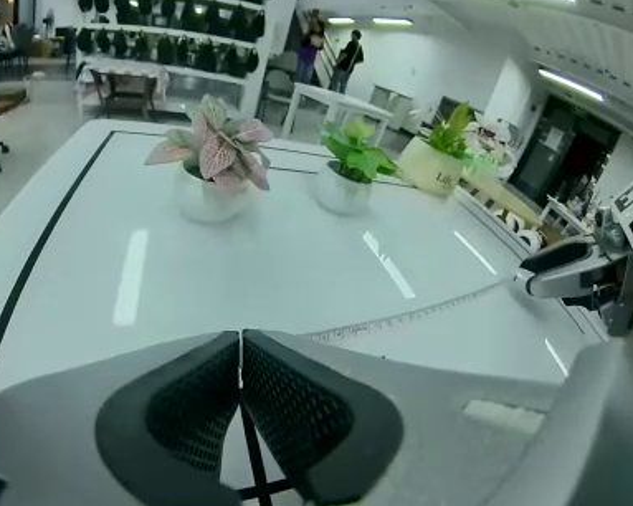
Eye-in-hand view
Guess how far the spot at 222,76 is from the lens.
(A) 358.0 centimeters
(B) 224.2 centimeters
B
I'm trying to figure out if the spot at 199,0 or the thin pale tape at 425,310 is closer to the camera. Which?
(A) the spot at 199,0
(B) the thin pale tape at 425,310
B
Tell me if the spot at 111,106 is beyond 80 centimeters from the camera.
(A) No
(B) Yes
B
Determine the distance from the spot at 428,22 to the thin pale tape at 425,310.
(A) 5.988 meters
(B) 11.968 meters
A
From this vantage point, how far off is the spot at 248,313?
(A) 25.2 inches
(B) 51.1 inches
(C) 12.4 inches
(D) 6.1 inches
D
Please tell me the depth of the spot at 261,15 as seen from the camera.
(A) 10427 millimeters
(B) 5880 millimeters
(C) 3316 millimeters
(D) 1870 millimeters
D
